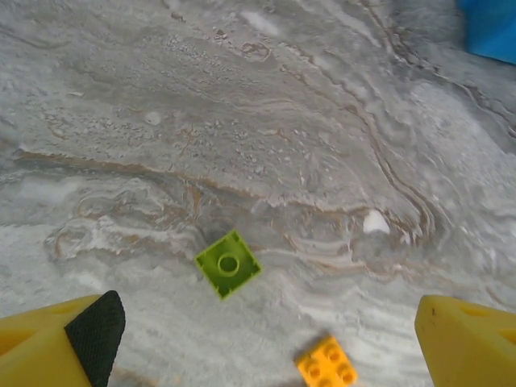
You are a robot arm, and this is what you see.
If the small green square brick at x=227, y=263 were moved halfway toward the orange brick at x=326, y=364, would it then be right of the orange brick at x=326, y=364 in the camera's view? no
To retreat from the blue bin at x=492, y=27, should a gripper at the image's centre head right or left in the picture? left
Would nudging the camera rightward bring the blue bin at x=492, y=27 closer to the middle of the view? yes
Suppose the image were accidentally flipped horizontally. Would the small green square brick at x=227, y=263 then show up to the right or left of the orange brick at x=326, y=364? right
